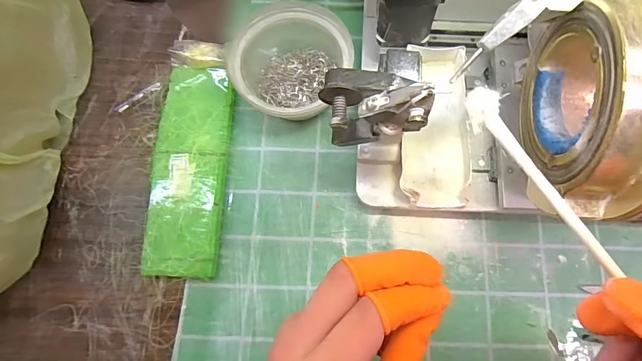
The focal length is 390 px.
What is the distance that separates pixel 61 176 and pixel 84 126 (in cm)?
4.7

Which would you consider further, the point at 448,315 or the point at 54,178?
the point at 54,178

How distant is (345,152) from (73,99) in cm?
24.0

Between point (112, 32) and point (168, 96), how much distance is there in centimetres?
10.0

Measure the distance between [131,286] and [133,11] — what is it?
0.847 feet

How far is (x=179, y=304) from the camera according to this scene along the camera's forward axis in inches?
12.33

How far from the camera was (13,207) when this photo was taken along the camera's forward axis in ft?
0.967

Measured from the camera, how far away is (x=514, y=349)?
0.286m

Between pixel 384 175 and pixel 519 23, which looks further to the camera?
pixel 384 175

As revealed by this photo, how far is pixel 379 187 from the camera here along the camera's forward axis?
0.305 metres

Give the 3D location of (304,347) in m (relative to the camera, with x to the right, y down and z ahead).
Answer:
(-0.007, 0.080, 0.191)

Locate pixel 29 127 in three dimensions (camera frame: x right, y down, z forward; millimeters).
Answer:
(-222, -42, 321)

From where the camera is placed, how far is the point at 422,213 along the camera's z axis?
1.049ft

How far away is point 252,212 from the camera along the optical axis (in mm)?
327

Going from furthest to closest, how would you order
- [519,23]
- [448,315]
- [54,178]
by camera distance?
[54,178] → [448,315] → [519,23]

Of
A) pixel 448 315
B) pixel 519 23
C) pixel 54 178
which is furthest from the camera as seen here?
pixel 54 178

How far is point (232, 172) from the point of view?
0.334 metres

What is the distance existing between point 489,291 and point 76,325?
1.035 feet

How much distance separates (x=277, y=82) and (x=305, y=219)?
0.392 feet

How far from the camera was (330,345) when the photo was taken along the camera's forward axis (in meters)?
0.185

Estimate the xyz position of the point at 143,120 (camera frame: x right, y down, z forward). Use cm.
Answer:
(-15.0, -5.2, 34.8)

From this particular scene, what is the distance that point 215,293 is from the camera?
31.2 cm

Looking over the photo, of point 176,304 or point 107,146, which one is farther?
point 107,146
